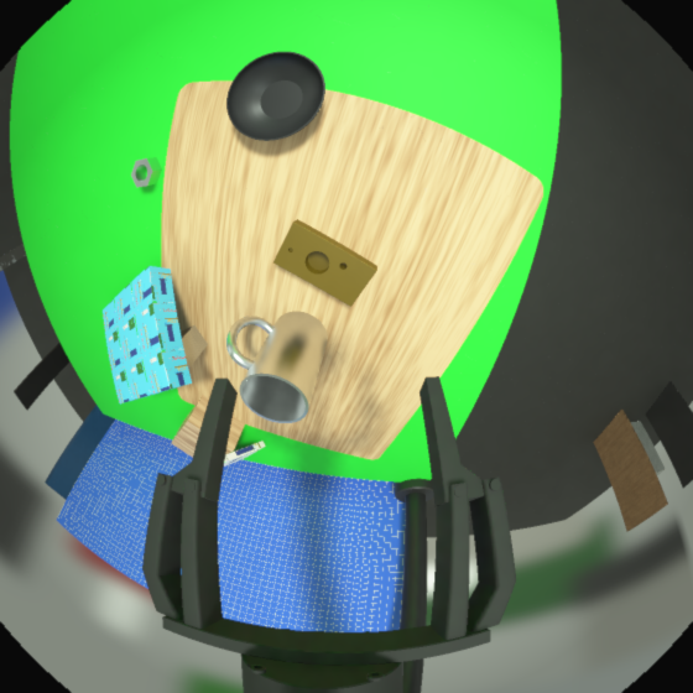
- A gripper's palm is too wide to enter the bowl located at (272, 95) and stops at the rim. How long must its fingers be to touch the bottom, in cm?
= 2.1
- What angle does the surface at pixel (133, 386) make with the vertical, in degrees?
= 58
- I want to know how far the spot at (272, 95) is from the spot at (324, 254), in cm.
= 16.7
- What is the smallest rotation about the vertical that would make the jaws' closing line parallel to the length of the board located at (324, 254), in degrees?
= 31
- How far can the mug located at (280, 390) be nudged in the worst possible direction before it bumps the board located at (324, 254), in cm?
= 4.1
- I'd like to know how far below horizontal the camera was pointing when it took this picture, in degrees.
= 53
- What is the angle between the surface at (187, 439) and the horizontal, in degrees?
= 0
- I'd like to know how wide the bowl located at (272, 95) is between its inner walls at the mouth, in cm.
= 8.4
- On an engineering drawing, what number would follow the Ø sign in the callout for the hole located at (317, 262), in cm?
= 2.4
